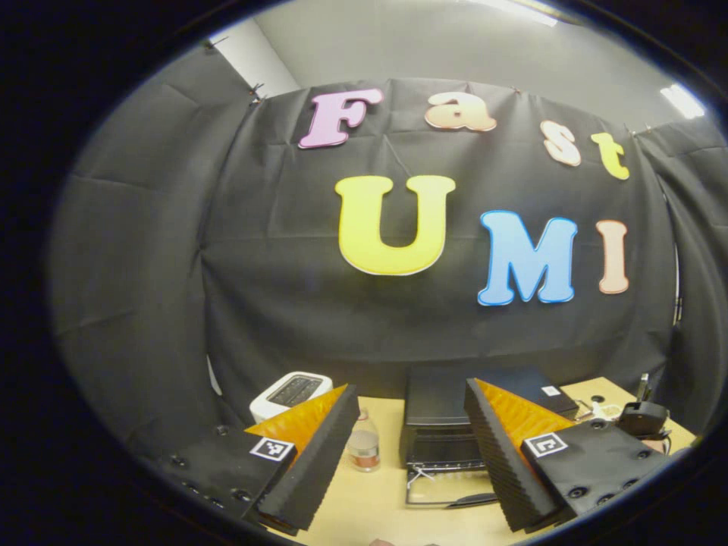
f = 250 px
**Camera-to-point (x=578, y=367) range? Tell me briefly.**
About 22.5 inches from the camera.

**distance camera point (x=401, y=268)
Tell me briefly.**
Around 26.2 inches.

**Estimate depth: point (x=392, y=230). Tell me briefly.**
The depth is 27.0 inches.

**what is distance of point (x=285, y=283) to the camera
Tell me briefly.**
Looks like 28.1 inches.

